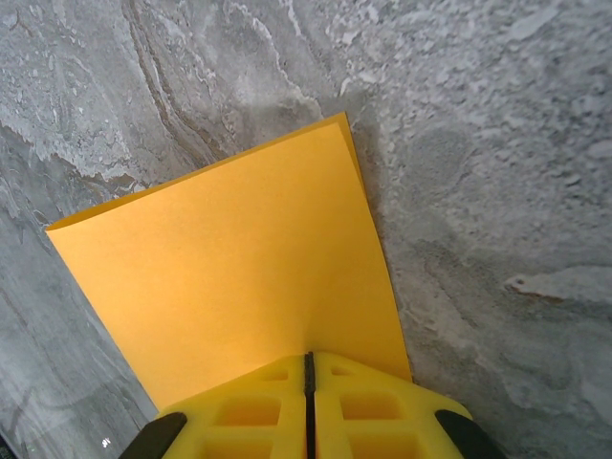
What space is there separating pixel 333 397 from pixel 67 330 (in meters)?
0.19

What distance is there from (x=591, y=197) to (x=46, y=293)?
24.2 centimetres

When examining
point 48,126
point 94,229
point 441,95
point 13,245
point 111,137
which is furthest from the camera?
point 13,245

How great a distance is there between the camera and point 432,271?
7.1 centimetres

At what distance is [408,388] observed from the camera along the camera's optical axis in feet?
0.23

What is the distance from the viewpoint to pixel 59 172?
0.16 meters

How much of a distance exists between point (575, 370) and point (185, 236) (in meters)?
0.08

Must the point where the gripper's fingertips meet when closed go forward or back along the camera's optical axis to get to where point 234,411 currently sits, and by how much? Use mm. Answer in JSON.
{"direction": "back", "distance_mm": 23}

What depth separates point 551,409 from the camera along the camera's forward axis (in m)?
0.06

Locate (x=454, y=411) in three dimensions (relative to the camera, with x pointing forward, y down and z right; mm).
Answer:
(62, 31, 25)

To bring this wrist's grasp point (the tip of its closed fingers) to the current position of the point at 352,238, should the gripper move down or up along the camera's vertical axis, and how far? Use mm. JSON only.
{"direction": "up", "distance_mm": 34}

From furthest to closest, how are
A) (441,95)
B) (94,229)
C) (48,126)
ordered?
(48,126) → (94,229) → (441,95)

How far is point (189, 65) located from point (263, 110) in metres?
0.03

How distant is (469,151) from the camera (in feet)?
0.20

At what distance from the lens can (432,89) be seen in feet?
0.21

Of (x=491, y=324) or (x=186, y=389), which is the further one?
(x=186, y=389)

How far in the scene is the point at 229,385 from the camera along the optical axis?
0.07 meters

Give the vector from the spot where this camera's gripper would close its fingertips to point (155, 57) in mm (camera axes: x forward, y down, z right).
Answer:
(10, -83, -43)

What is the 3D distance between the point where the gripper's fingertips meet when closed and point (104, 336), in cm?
12.2

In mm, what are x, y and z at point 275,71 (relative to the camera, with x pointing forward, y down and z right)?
(81, -34, -7)

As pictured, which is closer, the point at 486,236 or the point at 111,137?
the point at 486,236

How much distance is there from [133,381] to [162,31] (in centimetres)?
14.1

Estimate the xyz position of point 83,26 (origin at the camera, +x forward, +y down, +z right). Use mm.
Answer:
(120, -66, -73)

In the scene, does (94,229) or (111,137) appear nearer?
(94,229)

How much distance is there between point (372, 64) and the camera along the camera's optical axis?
6.8 cm

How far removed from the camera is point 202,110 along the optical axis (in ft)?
0.32

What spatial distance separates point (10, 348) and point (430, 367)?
1.099ft
